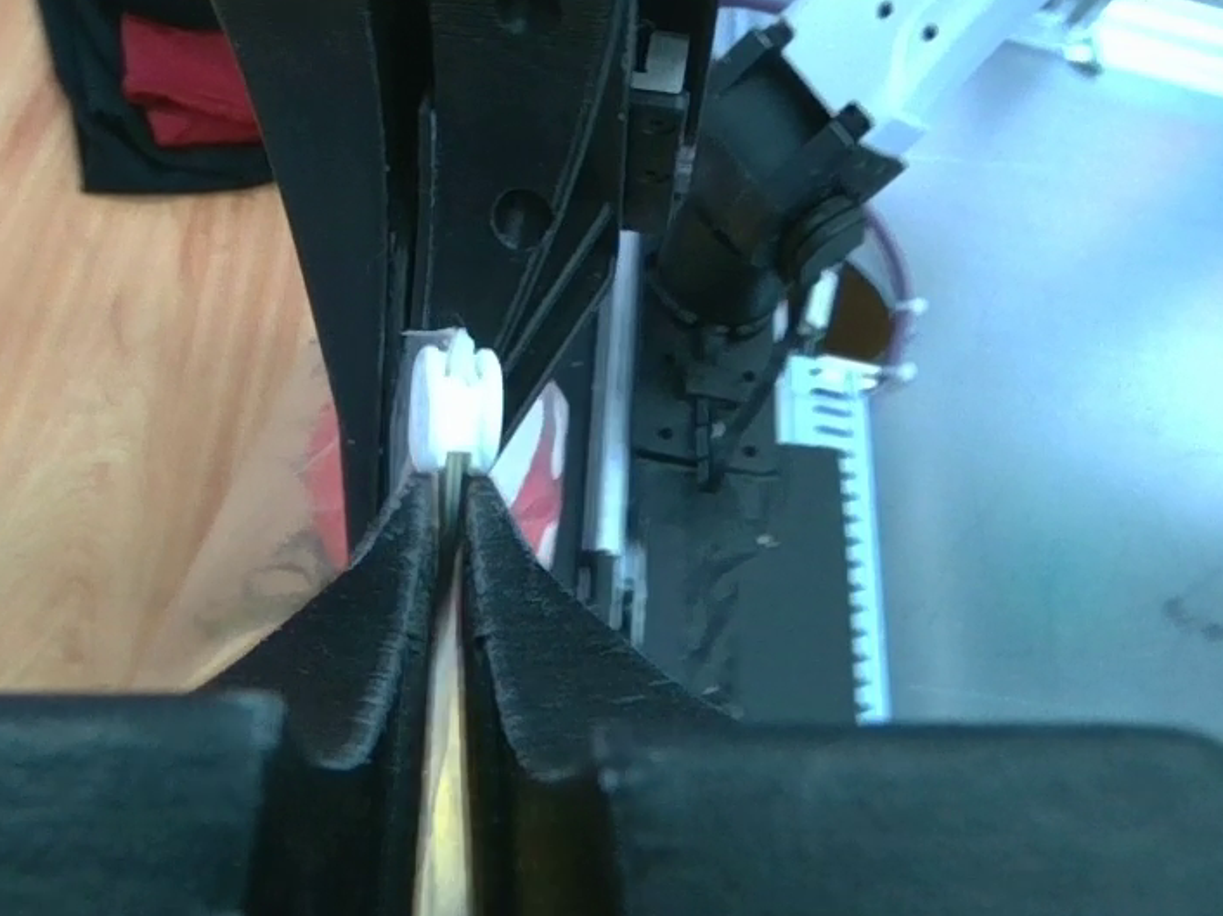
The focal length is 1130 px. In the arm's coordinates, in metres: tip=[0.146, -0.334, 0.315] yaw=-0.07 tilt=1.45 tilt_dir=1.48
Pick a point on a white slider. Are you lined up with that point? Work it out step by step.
White slider: pixel (452, 406)
Where the gripper would land, going straight down: (316, 859)
Offset right in the image ≈ 0.000 m
Offset up in the image ≈ 0.013 m
Image right, in the arm's axes = (cos(yaw), sin(yaw)) = (cos(-0.07), sin(-0.07)) = (0.998, -0.070)
Image up, in the arm's axes = (-sin(yaw), cos(yaw)) = (0.070, 0.998)
Move = offset right × image right + offset up × image up = 0.000 × (0.998, -0.070) + 0.013 × (0.070, 0.998) = (0.001, 0.013) m
Target = tip + move = (0.146, -0.334) + (0.001, 0.013) = (0.147, -0.321) m
Length of the move = √(0.001² + 0.013²) = 0.013 m
Lined up (within 0.02 m)? 0.013 < 0.02, so yes
